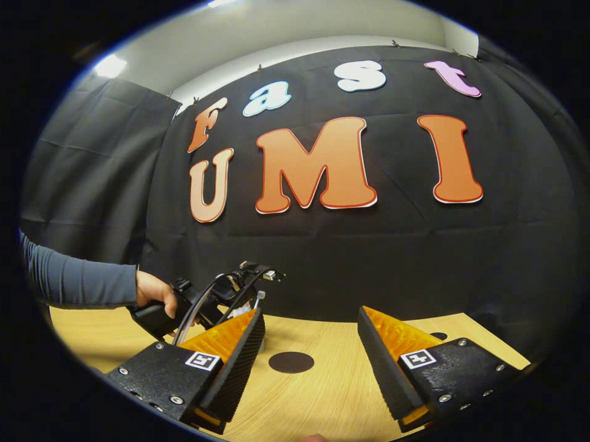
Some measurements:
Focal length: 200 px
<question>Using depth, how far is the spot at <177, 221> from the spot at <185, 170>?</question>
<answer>approx 28.0 centimetres</answer>
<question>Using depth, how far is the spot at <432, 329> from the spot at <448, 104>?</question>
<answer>approx 72.4 centimetres</answer>
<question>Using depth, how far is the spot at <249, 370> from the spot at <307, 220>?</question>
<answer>approx 46.9 centimetres</answer>
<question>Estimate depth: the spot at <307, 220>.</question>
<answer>It's roughly 53.5 centimetres from the lens.</answer>
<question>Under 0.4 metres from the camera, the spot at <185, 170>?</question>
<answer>no</answer>
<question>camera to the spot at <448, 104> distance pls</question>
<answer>Roughly 34.0 centimetres from the viewpoint.</answer>
